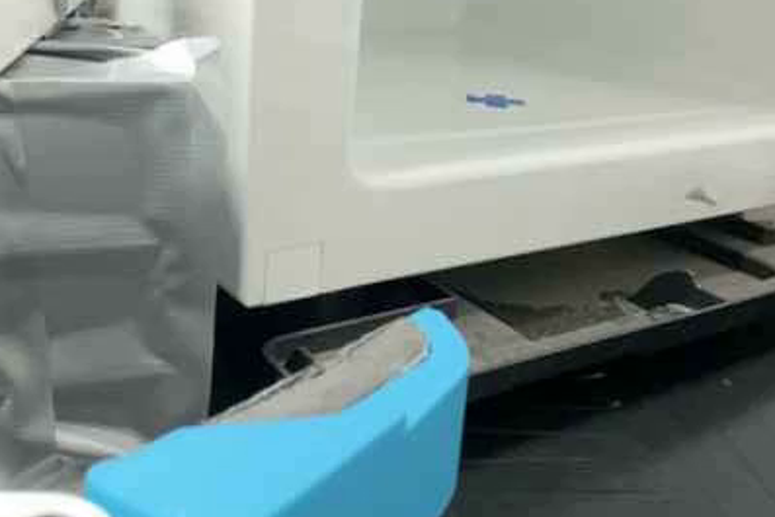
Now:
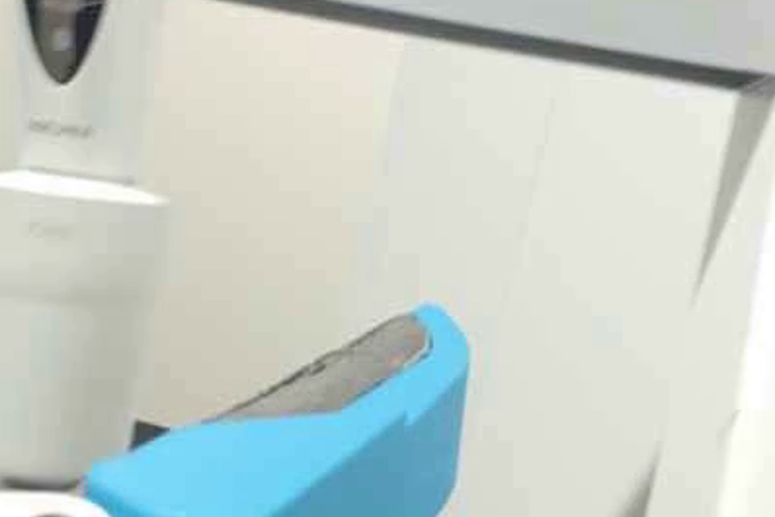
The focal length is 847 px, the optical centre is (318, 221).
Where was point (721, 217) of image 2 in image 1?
out of view
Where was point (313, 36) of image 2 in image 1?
out of view
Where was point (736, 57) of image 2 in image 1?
out of view
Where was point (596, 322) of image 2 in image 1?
out of view
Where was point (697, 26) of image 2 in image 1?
out of view
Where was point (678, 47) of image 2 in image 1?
out of view
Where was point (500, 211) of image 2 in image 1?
out of view
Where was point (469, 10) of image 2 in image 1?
out of view
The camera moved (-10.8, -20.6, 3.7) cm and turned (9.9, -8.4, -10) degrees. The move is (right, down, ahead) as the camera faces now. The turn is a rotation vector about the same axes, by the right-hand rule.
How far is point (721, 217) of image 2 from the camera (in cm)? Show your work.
Match in image 1: out of view, so can't triangulate
Depth ≈ 18.7 cm
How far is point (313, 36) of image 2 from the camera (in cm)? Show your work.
Match in image 1: out of view, so can't triangulate
Depth ≈ 88.0 cm
